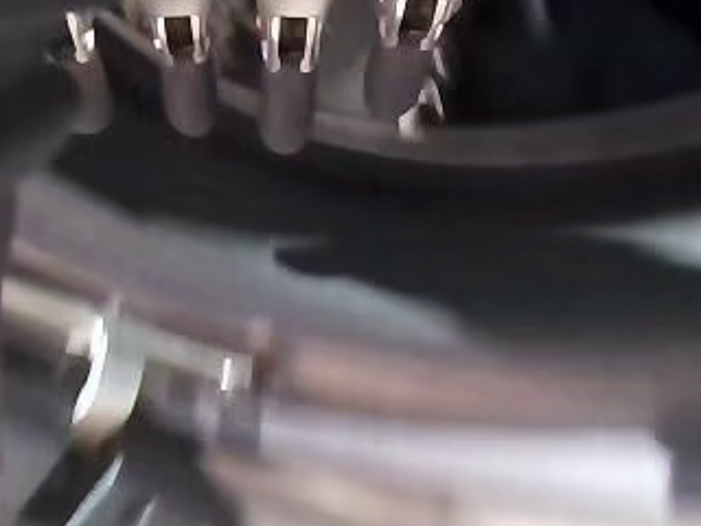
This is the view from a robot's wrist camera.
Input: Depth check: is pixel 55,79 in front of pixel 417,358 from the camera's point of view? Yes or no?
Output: yes
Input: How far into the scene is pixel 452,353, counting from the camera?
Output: 20.9 cm
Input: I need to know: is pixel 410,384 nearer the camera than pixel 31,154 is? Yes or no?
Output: no
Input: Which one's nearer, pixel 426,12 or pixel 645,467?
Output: pixel 426,12
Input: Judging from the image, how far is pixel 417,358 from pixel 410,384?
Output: 0.8 cm
